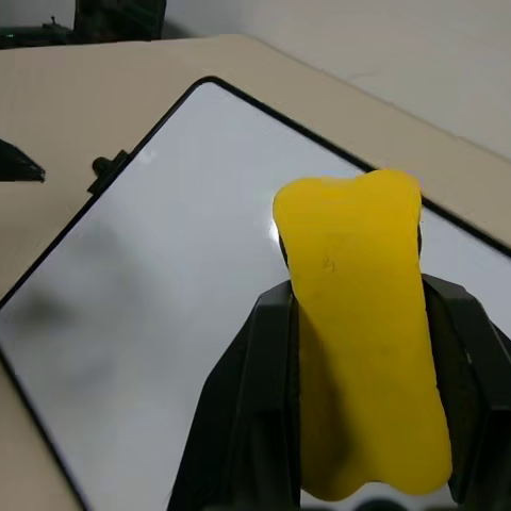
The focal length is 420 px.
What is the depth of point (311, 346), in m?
0.08
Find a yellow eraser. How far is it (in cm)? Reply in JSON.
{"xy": [372, 414], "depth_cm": 7.9}
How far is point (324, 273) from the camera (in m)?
0.09
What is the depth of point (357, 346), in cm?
8.2
